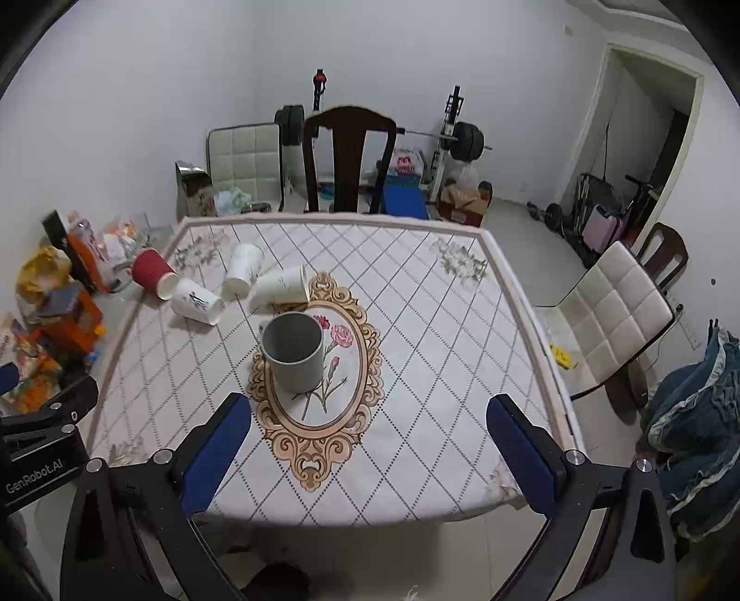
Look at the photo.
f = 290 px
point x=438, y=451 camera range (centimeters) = 38
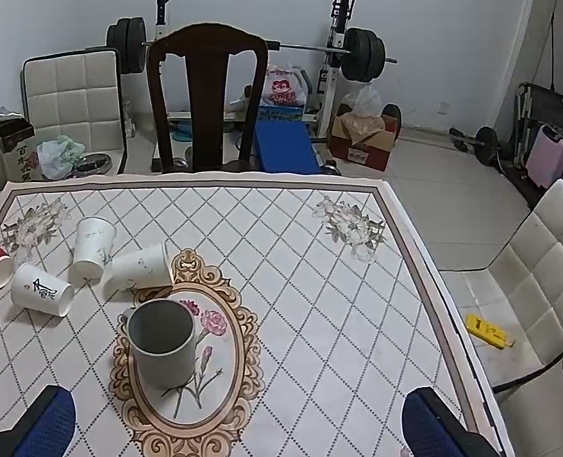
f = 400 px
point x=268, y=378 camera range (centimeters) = 52
